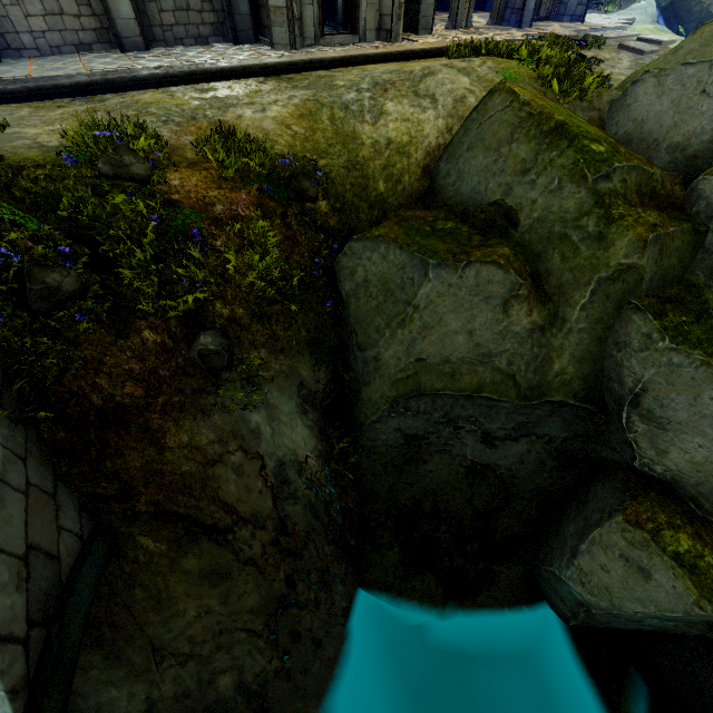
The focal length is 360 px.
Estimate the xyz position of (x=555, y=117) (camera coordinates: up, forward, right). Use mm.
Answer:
(3823, 5703, 3181)

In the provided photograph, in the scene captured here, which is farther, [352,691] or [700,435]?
[352,691]

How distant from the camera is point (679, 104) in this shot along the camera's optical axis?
6.08m

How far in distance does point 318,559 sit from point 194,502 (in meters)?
2.89

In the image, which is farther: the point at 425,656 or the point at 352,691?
the point at 425,656

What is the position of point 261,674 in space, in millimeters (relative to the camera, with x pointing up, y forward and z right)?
(-5789, 6488, -1734)

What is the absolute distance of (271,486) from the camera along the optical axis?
616cm

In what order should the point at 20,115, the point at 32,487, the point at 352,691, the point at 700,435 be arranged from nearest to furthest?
the point at 32,487 < the point at 700,435 < the point at 20,115 < the point at 352,691

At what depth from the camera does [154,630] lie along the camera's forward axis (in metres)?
5.51

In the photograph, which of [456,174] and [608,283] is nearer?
[608,283]

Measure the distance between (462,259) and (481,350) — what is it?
161 cm

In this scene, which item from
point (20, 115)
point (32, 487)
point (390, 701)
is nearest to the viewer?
point (32, 487)

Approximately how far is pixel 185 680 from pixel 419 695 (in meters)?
6.11

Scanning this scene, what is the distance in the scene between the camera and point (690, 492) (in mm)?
5410

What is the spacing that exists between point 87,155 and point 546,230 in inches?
276

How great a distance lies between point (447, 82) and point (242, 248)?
6.17m

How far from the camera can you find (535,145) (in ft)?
19.0

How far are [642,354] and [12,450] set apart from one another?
766cm

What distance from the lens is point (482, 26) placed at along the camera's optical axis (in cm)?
1443

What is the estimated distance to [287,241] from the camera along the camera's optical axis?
6.54 metres

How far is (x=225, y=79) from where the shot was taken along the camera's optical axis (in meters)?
8.59

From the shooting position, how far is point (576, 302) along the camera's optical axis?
5.48 meters

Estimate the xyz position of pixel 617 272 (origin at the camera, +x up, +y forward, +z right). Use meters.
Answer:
(1.21, 5.14, 3.77)
